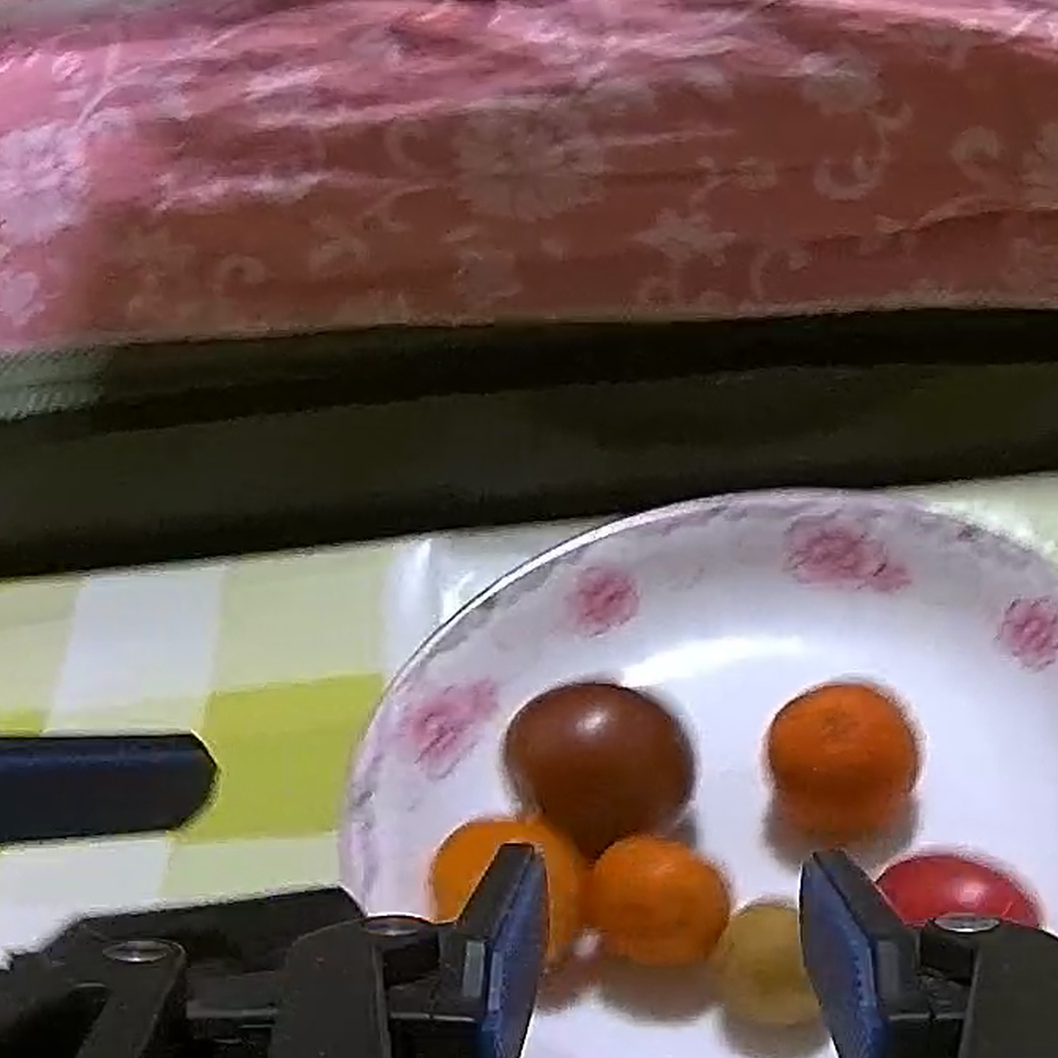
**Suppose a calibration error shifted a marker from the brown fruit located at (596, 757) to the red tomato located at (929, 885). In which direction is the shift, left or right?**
right

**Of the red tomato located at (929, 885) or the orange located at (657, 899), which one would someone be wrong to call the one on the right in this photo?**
the orange

